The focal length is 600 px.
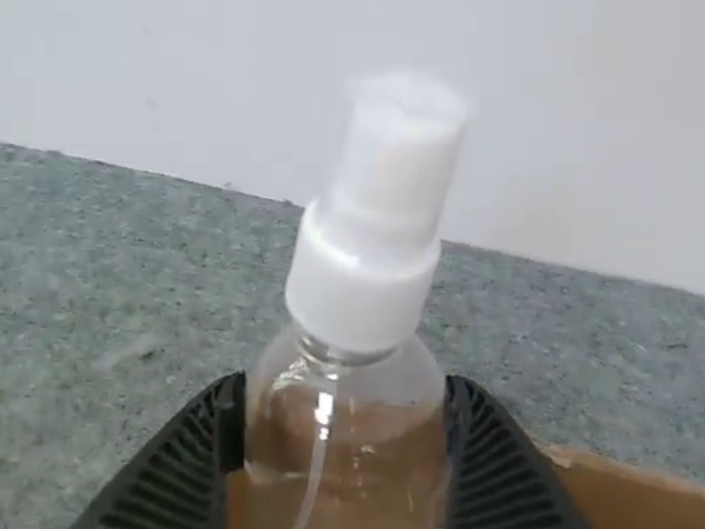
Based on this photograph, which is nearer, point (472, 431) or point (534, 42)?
point (472, 431)

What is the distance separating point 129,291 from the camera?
333mm

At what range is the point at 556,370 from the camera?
333 mm

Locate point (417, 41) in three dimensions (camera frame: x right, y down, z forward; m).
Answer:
(0.036, -0.121, 0.331)

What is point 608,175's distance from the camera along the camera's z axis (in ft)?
1.18

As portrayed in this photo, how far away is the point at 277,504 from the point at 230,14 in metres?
0.29

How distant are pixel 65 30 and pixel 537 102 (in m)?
0.27

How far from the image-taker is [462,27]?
32.3 centimetres

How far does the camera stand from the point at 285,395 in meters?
0.12

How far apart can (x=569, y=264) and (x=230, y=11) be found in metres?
0.26

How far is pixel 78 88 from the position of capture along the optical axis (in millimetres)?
380

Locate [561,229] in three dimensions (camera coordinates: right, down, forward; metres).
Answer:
(0.133, -0.022, 0.384)

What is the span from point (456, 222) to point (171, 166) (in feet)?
0.63

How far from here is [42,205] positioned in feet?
1.23

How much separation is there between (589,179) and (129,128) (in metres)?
0.29

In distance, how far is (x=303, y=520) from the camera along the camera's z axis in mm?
122

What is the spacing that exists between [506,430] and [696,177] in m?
0.31

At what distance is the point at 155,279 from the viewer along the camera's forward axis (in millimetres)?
341

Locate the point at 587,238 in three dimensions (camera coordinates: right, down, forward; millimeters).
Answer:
(150, -16, 385)

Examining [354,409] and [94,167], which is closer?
[354,409]
